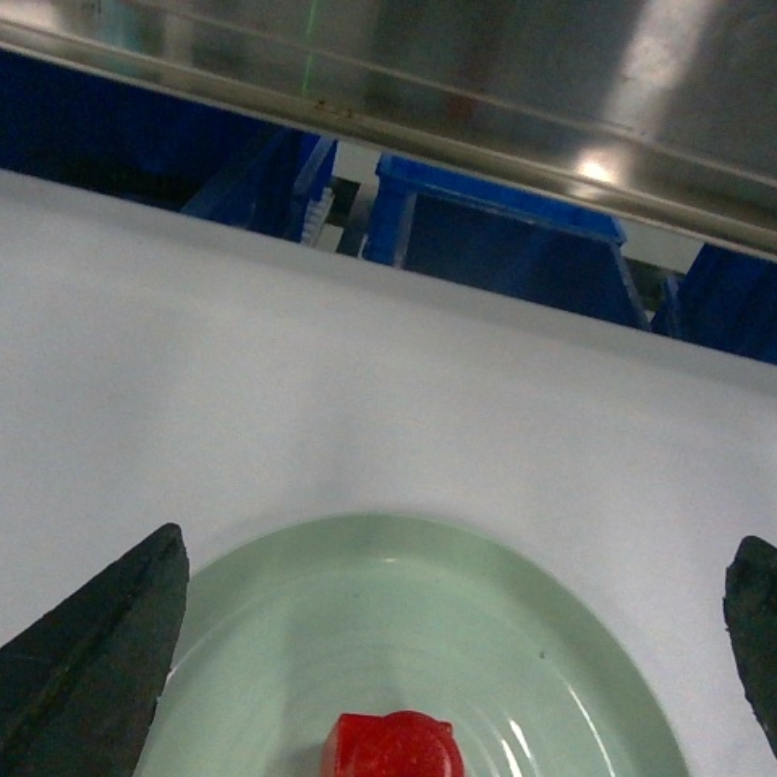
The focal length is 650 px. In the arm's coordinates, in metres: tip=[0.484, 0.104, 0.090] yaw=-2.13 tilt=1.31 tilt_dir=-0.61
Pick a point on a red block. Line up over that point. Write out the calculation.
Red block: at (394, 748)
Where the gripper would land: (370, 713)
Error right in the image ≈ 0.005 m
Error up in the image ≈ -0.008 m
Image right, in the arm's axes = (cos(yaw), sin(yaw)) = (cos(-2.13), sin(-2.13)) = (-0.531, -0.848)
Image up, in the arm's axes = (-sin(yaw), cos(yaw)) = (0.848, -0.531)
Move = error right × image right + error up × image up = 0.005 × (-0.531, -0.848) + (-0.008) × (0.848, -0.531) = (-0.009, 0.000) m
Target = tip + move = (0.484, 0.104) + (-0.009, 0.000) = (0.475, 0.104) m
Length of the move = √((-0.009)² + 0.000²) = 0.009 m
Lined up already (within 0.02 m)? 0.009 < 0.02, so yes
